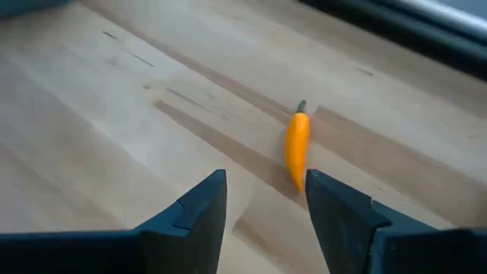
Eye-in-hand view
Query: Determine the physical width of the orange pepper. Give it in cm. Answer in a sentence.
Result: The orange pepper has a width of 1.6 centimeters.
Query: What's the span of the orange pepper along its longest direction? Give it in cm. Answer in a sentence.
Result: Based on the photo, the length of the orange pepper is estimated at 5.9 centimeters.
